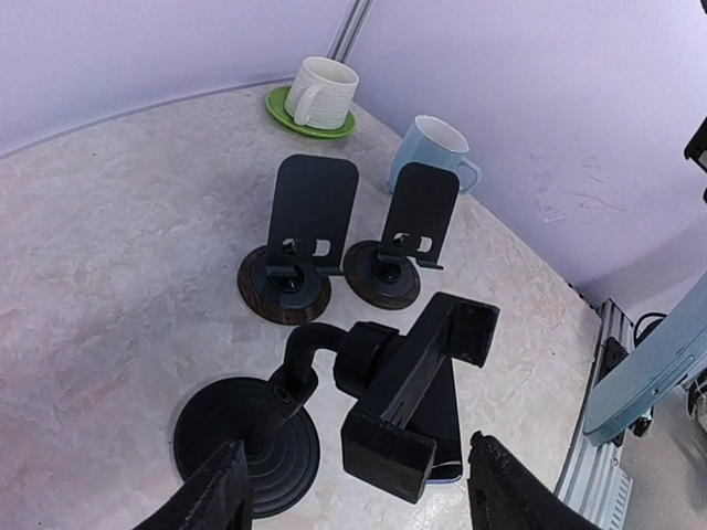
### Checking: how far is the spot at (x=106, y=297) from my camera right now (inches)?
approx. 11.6 in

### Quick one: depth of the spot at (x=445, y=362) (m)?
approx. 0.387 m

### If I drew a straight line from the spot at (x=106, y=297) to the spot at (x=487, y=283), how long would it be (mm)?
approx. 453 mm

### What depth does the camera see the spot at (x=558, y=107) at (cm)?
approx. 56.0 cm

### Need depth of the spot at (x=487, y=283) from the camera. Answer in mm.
approx. 511 mm

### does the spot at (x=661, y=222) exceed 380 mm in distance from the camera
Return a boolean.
true

